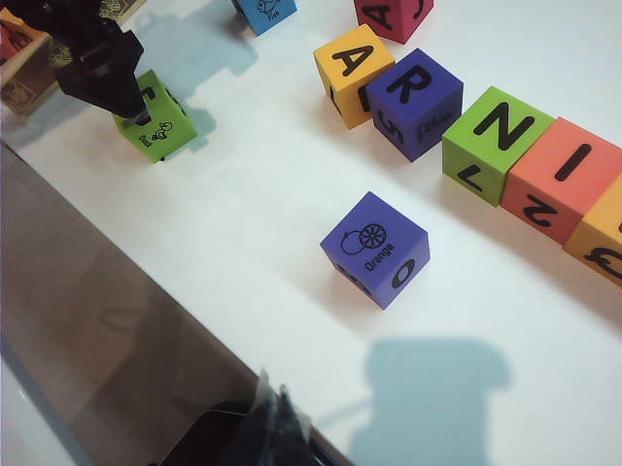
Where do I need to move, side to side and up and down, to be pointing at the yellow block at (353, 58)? 3.2 cm right; 1.4 cm up
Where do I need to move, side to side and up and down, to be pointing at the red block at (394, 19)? 7.0 cm right; 3.6 cm up
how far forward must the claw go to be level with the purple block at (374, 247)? 18.1 cm
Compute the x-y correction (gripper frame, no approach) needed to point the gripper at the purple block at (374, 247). 4.4 cm right; 7.9 cm down
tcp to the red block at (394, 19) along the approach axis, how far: 37.0 cm
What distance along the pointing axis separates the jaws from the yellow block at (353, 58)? 31.3 cm
